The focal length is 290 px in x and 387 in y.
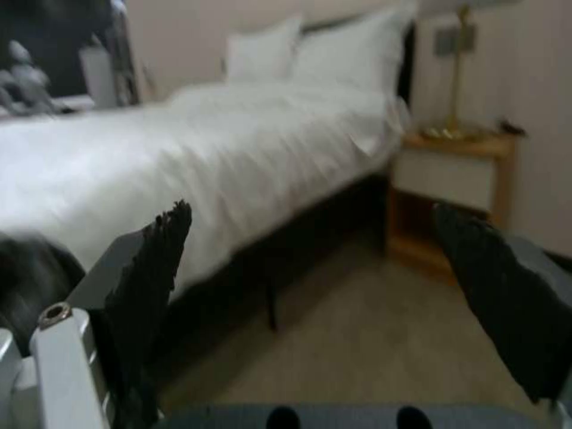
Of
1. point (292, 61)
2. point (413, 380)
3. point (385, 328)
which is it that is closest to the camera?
point (413, 380)

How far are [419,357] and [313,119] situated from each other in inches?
27.00

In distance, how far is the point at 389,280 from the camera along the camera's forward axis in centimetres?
124.5

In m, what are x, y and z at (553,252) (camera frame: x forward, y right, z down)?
(1.212, 1.126, 0.116)

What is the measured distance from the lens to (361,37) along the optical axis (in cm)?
141.9

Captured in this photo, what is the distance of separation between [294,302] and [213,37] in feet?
7.24

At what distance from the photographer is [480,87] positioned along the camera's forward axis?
4.197 ft

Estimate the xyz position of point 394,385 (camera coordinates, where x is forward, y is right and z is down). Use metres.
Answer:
(0.861, 0.323, 0.379)

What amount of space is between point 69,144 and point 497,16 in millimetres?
1626

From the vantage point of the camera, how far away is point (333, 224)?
4.014 feet

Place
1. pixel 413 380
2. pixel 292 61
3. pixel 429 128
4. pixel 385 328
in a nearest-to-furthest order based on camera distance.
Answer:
1. pixel 413 380
2. pixel 385 328
3. pixel 429 128
4. pixel 292 61

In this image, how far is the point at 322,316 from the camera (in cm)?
111.2

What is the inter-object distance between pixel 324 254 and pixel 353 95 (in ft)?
1.97

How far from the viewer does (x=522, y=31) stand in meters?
1.14

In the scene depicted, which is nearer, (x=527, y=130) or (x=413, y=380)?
(x=413, y=380)

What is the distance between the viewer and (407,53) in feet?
4.77

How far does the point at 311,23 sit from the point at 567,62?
1277mm

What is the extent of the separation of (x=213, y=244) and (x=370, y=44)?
43.91 inches

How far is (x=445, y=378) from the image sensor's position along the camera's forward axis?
866mm

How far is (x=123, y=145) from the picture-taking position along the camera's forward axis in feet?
2.46

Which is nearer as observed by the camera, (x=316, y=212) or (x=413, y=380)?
(x=413, y=380)

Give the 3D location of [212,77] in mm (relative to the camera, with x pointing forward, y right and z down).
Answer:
(2816, -727, -1022)
